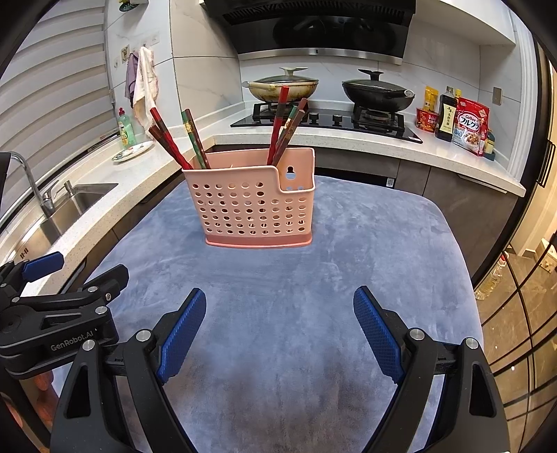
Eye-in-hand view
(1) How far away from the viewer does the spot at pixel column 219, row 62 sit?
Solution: 81.4 centimeters
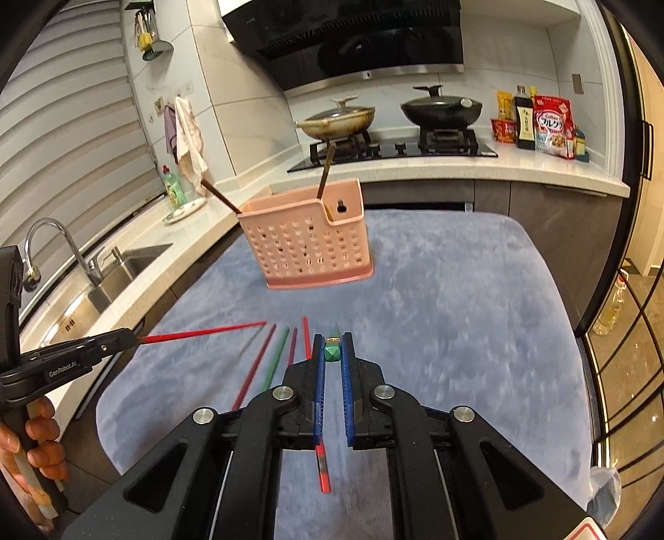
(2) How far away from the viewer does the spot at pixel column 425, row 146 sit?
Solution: 81.3 centimeters
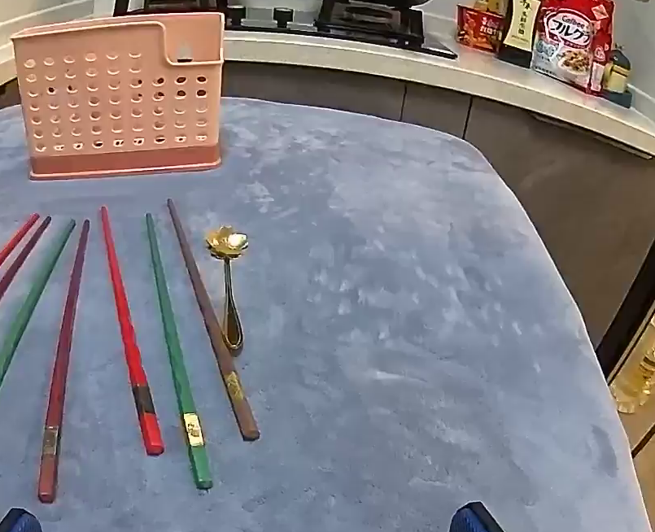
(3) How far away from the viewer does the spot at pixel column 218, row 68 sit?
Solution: 42.1 centimeters
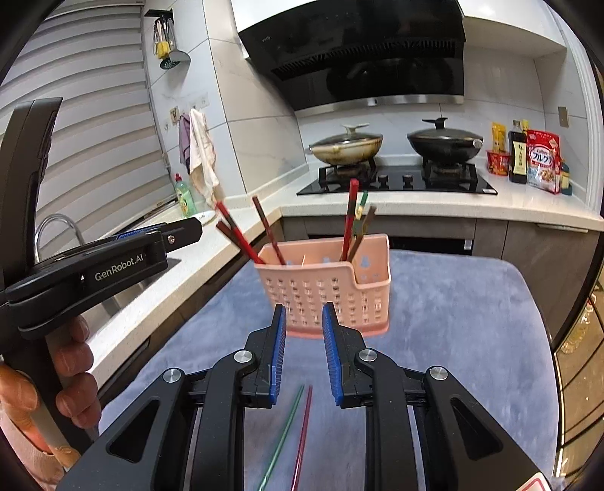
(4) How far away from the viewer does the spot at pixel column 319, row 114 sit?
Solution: 112.8 centimeters
